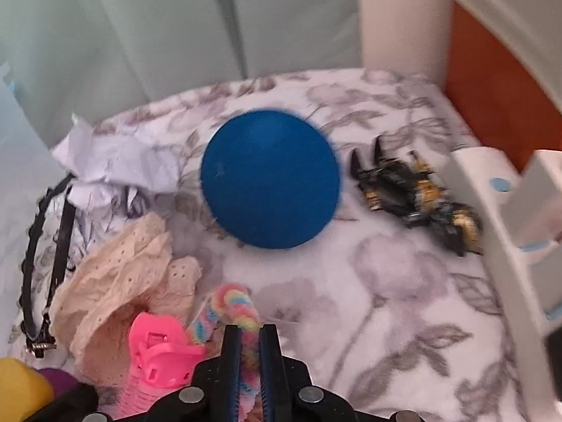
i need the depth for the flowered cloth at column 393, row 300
~16.2 cm
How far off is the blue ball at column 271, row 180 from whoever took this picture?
~14.6 cm
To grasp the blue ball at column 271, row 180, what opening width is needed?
~7.6 cm
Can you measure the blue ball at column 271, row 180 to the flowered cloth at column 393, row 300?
~9.5 cm
